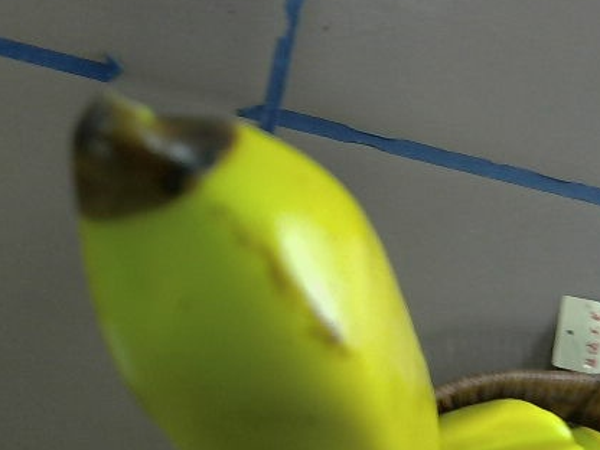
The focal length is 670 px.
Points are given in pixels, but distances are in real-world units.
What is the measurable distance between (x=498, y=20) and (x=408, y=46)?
0.185 ft

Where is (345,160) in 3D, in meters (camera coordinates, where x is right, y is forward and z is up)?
(0.026, 0.383, 0.037)

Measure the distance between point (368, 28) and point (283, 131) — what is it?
0.08 metres

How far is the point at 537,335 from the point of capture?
386mm

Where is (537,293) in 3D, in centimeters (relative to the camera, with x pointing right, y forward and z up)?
(13.8, 38.7, -4.0)

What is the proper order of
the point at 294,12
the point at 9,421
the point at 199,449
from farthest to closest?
the point at 294,12
the point at 9,421
the point at 199,449

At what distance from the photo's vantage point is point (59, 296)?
365 mm

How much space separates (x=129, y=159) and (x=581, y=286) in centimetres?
33.8

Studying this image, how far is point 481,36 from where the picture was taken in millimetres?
395

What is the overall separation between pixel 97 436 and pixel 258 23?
0.25 meters

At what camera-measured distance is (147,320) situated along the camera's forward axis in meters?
0.12

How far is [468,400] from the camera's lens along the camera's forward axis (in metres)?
0.34

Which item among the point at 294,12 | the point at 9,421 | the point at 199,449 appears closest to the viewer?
the point at 199,449

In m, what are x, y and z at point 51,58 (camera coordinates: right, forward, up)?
(-0.139, 0.374, 0.093)

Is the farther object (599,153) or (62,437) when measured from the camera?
(599,153)

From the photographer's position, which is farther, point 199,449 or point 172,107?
point 172,107

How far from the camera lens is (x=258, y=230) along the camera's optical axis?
12.2cm

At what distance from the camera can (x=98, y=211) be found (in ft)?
0.39

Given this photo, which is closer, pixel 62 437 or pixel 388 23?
pixel 62 437

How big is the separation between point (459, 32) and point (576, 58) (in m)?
0.07

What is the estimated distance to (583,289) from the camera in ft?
1.28

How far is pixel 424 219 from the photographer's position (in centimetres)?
38.5
